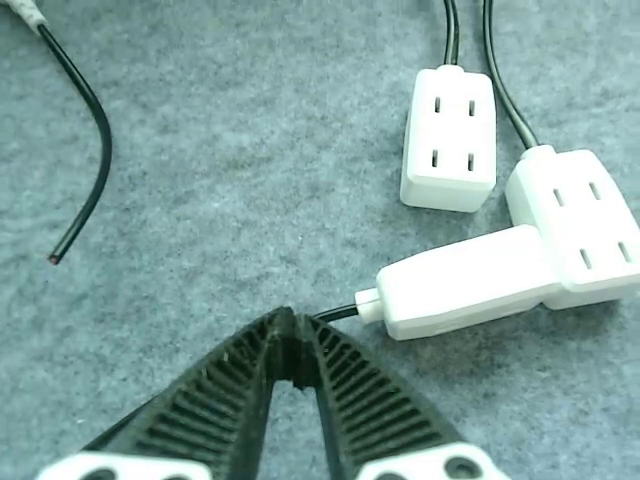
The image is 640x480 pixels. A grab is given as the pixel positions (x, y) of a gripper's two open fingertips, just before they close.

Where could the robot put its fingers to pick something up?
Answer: [[376, 138], [516, 150]]

